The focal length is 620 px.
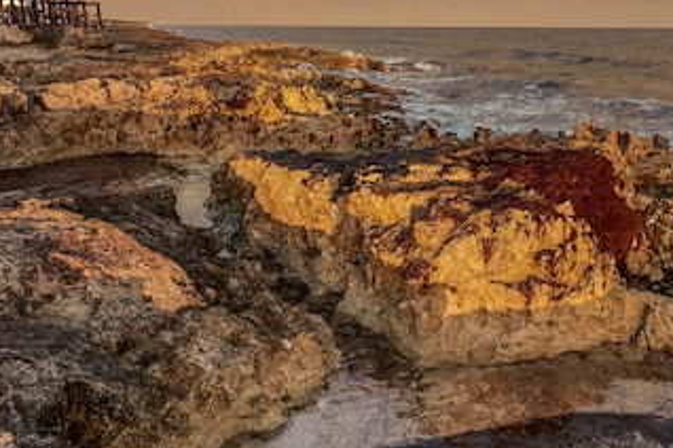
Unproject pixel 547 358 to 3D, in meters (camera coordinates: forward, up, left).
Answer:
(8.26, -1.84, -2.90)

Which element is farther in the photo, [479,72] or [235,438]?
[479,72]

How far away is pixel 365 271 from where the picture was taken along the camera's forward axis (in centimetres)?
967

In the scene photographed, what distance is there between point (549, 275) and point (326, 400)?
3468mm

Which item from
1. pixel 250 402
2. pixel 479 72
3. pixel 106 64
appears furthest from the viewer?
pixel 479 72

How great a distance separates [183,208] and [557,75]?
5591 cm

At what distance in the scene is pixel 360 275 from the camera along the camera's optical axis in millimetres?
9755

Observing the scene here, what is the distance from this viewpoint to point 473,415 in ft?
23.8

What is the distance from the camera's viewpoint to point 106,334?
24.5ft

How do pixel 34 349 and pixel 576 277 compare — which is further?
pixel 576 277

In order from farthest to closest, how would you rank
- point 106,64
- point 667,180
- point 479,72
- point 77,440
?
point 479,72 > point 106,64 > point 667,180 > point 77,440

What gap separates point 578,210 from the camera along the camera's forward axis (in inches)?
355

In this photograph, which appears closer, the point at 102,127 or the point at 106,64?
the point at 102,127

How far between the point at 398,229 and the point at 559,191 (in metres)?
2.58

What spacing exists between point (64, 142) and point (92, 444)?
1657 centimetres

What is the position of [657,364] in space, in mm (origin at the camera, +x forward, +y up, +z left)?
(7889, -1909, -4325)

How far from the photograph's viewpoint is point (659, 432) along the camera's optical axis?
6.59m

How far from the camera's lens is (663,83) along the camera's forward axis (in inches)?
1991

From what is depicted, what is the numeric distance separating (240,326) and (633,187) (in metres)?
8.51

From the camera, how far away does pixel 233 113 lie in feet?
72.3

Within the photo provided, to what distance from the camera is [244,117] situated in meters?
22.0

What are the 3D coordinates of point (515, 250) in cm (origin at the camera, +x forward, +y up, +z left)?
(856, -38, -257)

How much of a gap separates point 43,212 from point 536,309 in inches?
273
